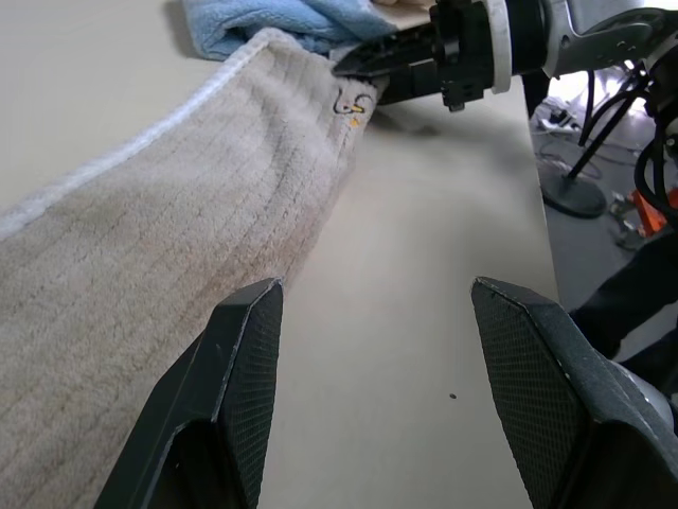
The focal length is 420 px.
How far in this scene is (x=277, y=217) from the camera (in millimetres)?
200

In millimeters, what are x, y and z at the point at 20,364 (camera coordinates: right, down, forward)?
(-100, 34, 130)

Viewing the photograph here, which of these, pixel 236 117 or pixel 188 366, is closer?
pixel 188 366

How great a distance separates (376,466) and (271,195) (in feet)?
0.42

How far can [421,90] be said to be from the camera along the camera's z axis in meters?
0.29

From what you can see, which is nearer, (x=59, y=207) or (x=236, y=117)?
(x=59, y=207)

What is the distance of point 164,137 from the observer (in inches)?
8.79

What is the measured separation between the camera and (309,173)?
0.741 feet

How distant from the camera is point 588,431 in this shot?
0.06m

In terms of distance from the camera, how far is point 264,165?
21.9 centimetres

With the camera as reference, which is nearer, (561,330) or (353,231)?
(561,330)

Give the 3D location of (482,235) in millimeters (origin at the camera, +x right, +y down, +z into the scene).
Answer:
(82, -12, 240)

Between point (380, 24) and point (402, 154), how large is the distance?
0.13 meters

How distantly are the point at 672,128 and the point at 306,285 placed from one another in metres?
0.26

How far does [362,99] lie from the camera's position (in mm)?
279

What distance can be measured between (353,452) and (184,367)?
0.09m

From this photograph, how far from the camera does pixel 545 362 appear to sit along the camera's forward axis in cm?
6.7

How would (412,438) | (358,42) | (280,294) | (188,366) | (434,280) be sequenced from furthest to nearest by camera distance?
(358,42) → (434,280) → (412,438) → (280,294) → (188,366)

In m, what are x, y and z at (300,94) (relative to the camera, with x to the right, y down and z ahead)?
(-0.026, -0.109, 0.279)

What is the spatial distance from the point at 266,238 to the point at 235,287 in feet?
0.10

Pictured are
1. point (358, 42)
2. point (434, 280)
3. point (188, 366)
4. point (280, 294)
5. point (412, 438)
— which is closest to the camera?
point (188, 366)

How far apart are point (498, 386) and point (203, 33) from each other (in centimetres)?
31.1

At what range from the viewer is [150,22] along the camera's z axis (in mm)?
328
